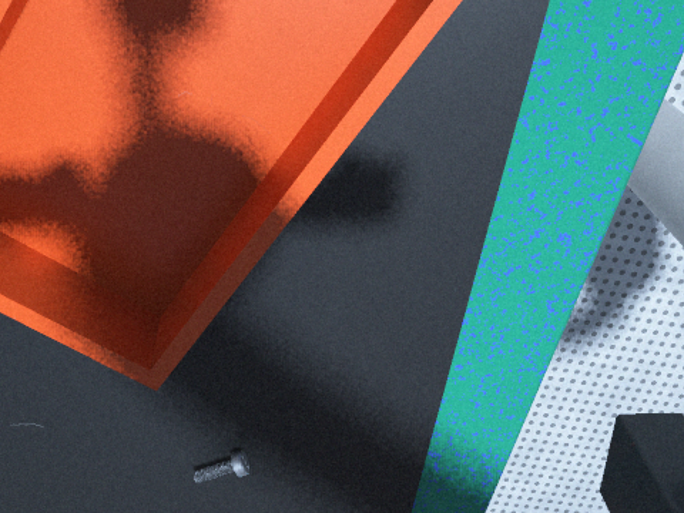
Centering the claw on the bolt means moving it 2.6 cm left and 18.0 cm down.
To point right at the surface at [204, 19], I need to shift 2.6 cm left and 1.8 cm up.
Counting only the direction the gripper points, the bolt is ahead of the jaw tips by 19.5 cm.
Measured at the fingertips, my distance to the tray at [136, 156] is 20.4 cm.
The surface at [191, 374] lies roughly 24.4 cm from the fingertips.
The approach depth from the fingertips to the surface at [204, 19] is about 19.3 cm.
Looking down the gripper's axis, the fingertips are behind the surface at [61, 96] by 19.4 cm.
